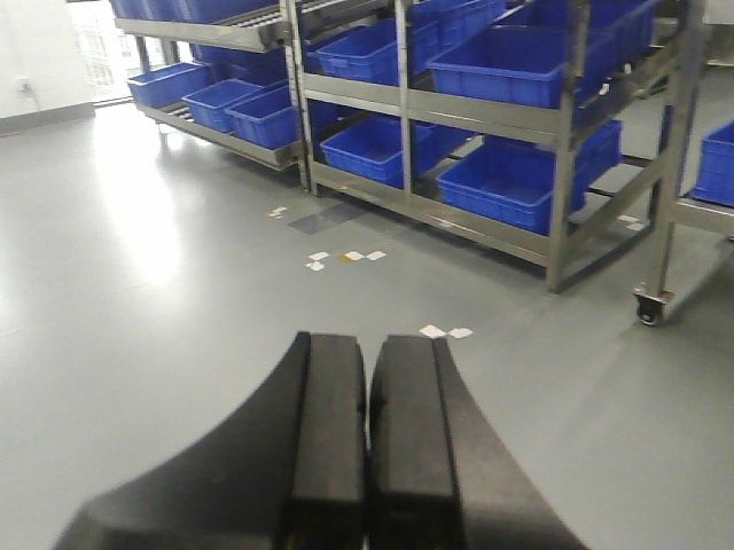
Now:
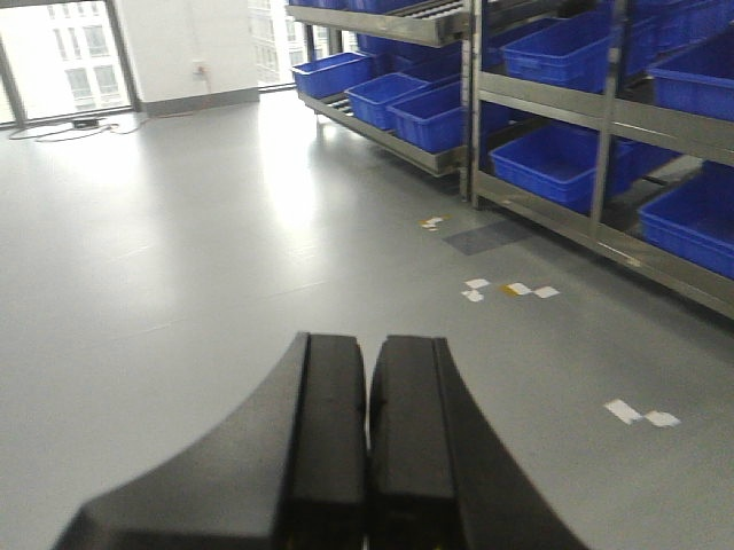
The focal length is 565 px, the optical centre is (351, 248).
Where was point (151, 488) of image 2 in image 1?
on the gripper
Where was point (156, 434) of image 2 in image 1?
[160, 396]
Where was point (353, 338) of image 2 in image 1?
on the gripper
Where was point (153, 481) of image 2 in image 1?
on the gripper
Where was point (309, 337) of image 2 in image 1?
on the gripper
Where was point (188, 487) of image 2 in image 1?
on the gripper
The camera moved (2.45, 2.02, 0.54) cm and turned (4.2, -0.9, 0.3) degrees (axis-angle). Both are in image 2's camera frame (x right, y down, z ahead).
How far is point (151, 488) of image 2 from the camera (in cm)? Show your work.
Same point in image 1: it moves with the camera, so can't triangulate
Depth by eye ≈ 7.1 cm
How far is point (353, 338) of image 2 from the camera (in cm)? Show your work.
Same point in image 1: it moves with the camera, so can't triangulate
Depth by eye ≈ 12.1 cm
